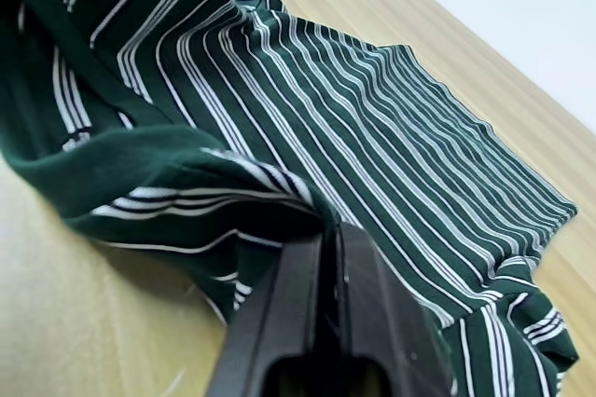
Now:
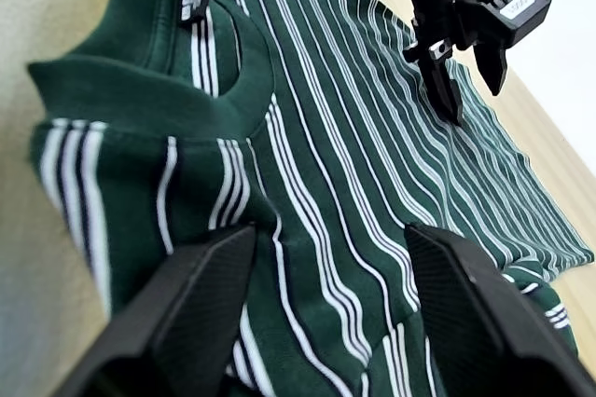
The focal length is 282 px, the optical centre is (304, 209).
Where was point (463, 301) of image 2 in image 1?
on the gripper
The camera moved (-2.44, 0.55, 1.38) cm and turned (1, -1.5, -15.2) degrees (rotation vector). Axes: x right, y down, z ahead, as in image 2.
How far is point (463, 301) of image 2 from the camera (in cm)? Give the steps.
Match in image 1: it moves with the camera, so can't triangulate
Depth: about 6.2 cm
